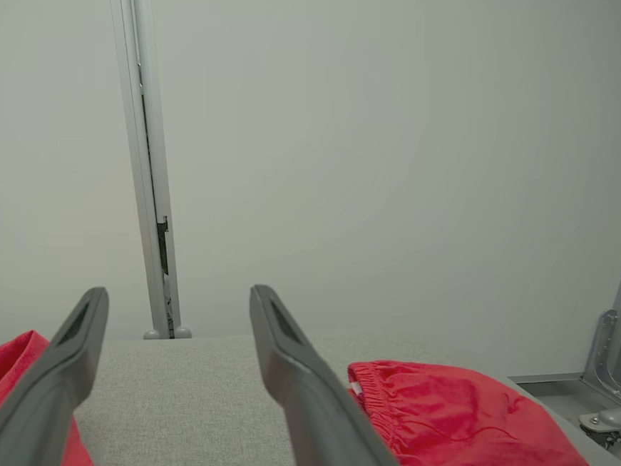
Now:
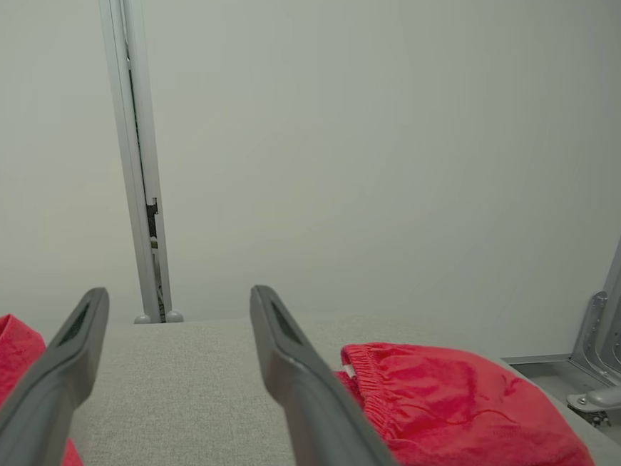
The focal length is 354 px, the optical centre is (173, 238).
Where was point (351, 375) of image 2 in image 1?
[358, 392]
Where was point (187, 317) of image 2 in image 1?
[196, 333]
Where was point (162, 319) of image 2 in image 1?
[171, 334]
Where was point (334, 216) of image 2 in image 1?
[341, 234]
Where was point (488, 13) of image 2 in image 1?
[489, 37]
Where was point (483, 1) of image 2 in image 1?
[484, 26]
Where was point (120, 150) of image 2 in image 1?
[131, 169]
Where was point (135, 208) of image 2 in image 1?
[146, 225]
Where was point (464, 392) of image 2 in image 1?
[467, 409]
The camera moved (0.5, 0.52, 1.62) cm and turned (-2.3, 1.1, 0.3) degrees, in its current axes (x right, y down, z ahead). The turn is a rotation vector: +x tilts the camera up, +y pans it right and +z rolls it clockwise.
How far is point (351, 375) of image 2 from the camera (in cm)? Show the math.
In image 1: (358, 392)
Lens distortion: small
Without the rotation = (358, 392) rotated by (2.3, -1.1, -0.3) degrees = (347, 373)
Disparity in x = 347 − 351 = -4 px, too small to triangulate
Estimated depth ≈ 30.6 cm
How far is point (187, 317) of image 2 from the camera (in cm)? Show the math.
In image 1: (196, 333)
Lens distortion: small
Without the rotation = (196, 333) rotated by (2.3, -1.1, -0.3) degrees = (189, 318)
Disparity in x = 189 − 187 = 2 px, too small to triangulate
Estimated depth ≈ 80.3 cm
